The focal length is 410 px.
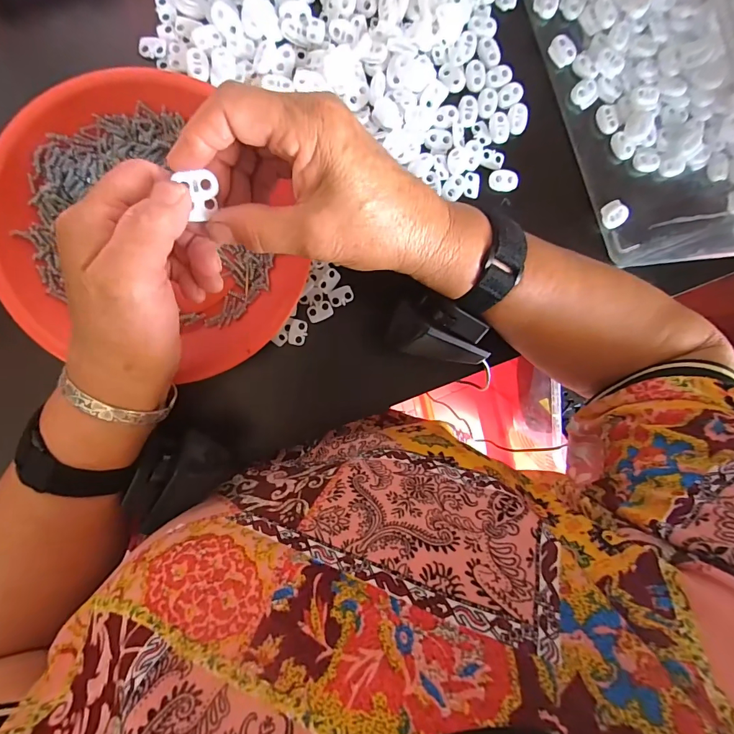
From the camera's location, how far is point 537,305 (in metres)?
0.252

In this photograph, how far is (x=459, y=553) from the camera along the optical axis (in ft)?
0.635

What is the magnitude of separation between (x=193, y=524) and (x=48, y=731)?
95mm

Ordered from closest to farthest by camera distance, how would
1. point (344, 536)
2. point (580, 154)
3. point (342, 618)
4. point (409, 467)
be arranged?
point (342, 618)
point (344, 536)
point (409, 467)
point (580, 154)

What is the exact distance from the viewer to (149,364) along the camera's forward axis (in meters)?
0.195

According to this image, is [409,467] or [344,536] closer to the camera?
[344,536]

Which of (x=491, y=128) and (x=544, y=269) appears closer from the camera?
(x=544, y=269)

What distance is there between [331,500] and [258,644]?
0.076 m

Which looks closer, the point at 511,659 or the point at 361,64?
the point at 511,659

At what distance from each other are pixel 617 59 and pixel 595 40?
0.077 feet

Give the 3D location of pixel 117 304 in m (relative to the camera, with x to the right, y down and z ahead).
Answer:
(-0.105, -0.026, 0.174)

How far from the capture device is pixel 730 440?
209mm

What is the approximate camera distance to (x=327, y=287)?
307 millimetres

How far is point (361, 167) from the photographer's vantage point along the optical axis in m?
0.190

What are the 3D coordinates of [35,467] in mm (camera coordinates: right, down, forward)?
(-165, 50, 205)

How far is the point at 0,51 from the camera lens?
11.88 inches

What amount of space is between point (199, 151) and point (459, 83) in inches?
8.75

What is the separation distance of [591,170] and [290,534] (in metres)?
0.352

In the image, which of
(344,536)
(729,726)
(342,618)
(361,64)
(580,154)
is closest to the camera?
(729,726)

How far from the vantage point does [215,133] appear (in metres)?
0.184

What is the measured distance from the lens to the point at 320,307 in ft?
1.007

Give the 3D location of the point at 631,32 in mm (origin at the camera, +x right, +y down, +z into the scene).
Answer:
(205, -260, 321)
